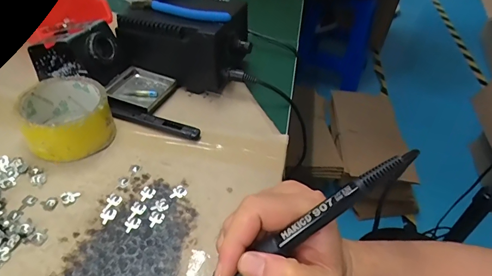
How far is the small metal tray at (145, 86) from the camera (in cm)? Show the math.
Opposite edges: (114, 77), (167, 98)
Actual size ≈ 7.0 cm
Apparent size = √((167 - 114)² + (98 - 77)²) = 57 px
Focal length ≈ 360 px
Depth = focal length · actual size / apparent size = 360 · 7.0 / 57 = 44.2 cm
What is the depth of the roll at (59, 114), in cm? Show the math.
Opposite edges: (19, 119), (113, 119)
Actual size ≈ 9.9 cm
Apparent size = 113 - 19 = 94 px
Depth = focal length · actual size / apparent size = 360 · 9.9 / 94 = 37.9 cm
